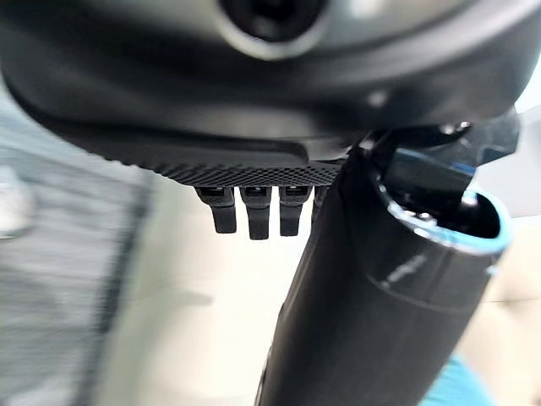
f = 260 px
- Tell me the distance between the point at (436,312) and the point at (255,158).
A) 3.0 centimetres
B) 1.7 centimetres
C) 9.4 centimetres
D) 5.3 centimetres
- D)
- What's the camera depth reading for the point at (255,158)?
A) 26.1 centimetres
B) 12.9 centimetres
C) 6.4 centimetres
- C)
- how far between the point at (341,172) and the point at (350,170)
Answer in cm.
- 0.3 centimetres
